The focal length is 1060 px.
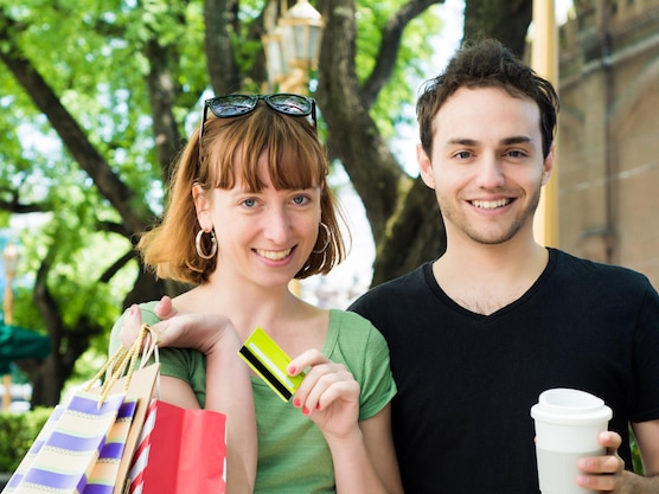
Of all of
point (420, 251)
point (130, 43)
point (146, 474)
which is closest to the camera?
point (146, 474)

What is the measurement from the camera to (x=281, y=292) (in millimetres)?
2808

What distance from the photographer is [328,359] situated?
2555mm

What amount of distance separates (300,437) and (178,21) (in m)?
11.2

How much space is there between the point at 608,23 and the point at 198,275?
8013mm

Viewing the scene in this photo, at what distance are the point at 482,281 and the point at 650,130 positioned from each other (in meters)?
6.72

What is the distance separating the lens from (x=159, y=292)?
1532 cm

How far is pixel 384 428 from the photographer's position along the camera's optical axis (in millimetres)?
2838

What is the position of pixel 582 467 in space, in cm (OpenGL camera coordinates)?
(54, -47, -227)

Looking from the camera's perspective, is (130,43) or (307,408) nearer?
(307,408)

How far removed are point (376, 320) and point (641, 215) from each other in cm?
683

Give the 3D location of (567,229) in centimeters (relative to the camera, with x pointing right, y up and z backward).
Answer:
(231, 17, -1025)

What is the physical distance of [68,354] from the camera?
2051 cm

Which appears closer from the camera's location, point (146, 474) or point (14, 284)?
point (146, 474)

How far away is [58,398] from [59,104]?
335 inches

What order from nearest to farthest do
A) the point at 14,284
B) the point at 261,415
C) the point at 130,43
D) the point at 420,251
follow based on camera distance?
1. the point at 261,415
2. the point at 420,251
3. the point at 130,43
4. the point at 14,284

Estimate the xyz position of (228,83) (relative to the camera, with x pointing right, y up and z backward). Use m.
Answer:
(-1.01, 1.64, -10.58)

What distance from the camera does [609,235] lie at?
32.3 feet

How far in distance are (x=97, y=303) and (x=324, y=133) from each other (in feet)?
25.9

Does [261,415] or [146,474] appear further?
[261,415]

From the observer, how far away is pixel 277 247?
8.74 feet

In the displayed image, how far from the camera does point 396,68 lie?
15638 millimetres

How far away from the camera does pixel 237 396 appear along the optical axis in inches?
97.5
